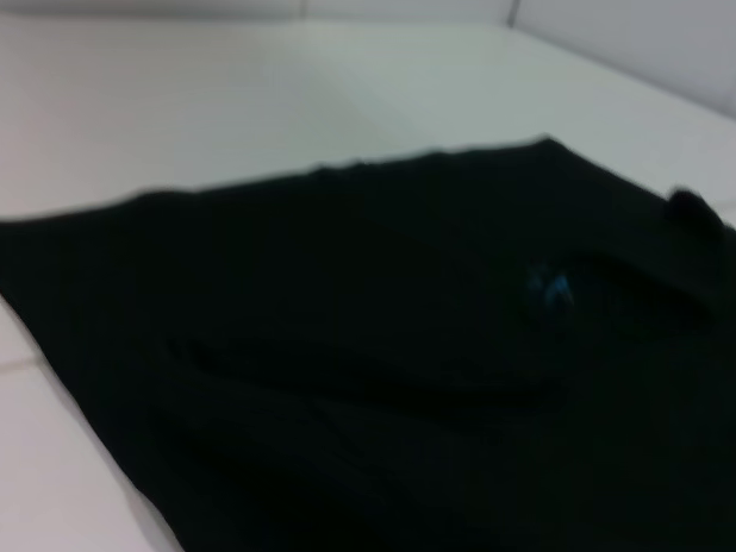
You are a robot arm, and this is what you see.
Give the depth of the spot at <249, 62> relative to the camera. around 0.797 m
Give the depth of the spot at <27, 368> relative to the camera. around 0.326 m
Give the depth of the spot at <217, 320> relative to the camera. around 0.380 m
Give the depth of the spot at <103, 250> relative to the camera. around 0.417 m
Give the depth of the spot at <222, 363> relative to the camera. around 0.352 m
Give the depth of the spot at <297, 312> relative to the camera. around 0.401 m
